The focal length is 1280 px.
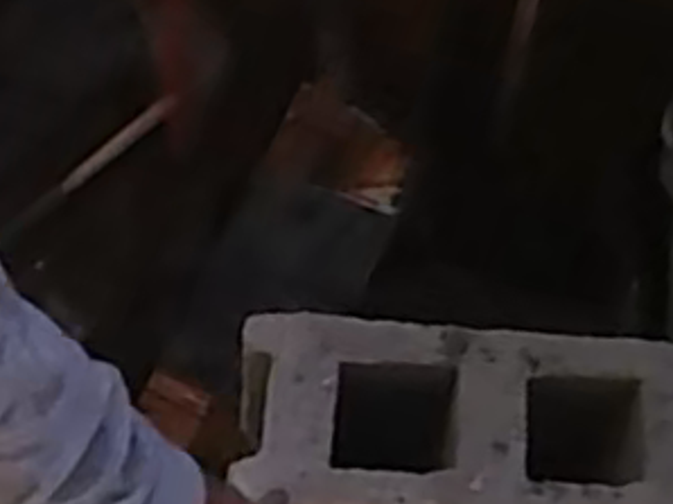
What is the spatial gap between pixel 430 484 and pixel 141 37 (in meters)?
0.96

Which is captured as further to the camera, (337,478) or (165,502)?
(337,478)

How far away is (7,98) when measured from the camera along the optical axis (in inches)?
62.65

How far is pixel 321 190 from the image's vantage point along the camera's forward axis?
1389 millimetres

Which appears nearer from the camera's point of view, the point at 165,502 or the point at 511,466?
the point at 165,502

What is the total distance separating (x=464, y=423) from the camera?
0.74m

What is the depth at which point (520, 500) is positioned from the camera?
0.72 m

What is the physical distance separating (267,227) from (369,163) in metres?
0.14

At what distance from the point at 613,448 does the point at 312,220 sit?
2.326 feet

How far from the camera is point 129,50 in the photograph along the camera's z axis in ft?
5.13

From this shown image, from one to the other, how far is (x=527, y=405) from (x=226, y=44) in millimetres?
930

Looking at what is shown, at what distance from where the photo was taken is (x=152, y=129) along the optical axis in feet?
5.26

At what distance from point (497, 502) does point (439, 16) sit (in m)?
0.92

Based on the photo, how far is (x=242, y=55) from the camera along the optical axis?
1619 millimetres

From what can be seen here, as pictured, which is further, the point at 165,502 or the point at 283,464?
the point at 283,464

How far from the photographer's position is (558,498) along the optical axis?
728 mm

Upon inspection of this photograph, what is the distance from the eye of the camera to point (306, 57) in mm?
1611

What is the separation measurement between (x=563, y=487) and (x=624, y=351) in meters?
0.10

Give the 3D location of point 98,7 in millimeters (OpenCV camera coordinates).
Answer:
(-292, -299, 1564)

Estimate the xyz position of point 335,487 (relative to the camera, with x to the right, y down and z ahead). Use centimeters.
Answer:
(-0.1, 13.2, 71.5)

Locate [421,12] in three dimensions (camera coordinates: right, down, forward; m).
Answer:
(0.101, -0.287, 1.540)
